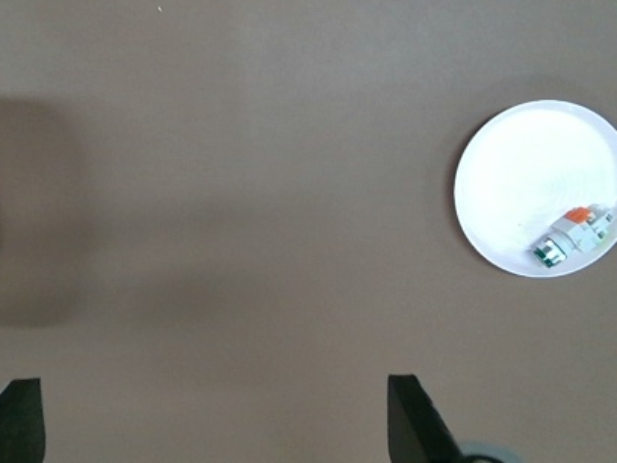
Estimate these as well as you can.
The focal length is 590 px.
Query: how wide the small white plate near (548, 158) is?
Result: roughly 0.185 m
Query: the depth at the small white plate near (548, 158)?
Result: roughly 0.610 m
